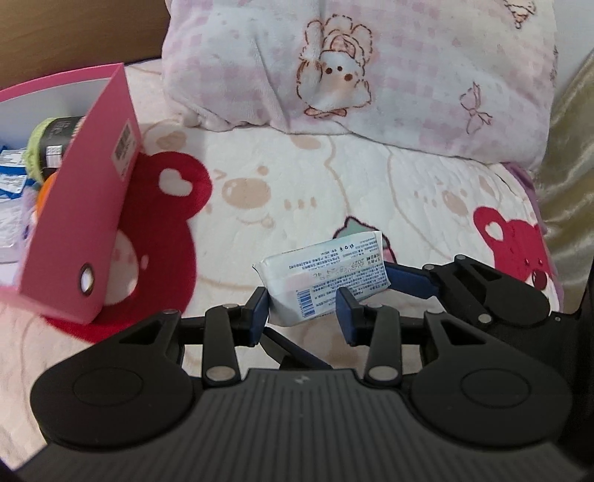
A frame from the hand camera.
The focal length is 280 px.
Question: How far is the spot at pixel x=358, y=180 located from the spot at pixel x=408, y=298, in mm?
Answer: 139 mm

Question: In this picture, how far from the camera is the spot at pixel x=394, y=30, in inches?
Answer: 10.0 in

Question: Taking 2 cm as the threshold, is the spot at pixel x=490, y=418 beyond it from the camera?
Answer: yep

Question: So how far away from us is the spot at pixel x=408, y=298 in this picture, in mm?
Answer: 251 mm

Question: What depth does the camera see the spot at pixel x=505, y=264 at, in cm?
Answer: 29.7 cm

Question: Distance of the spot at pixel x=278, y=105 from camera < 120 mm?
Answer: nope

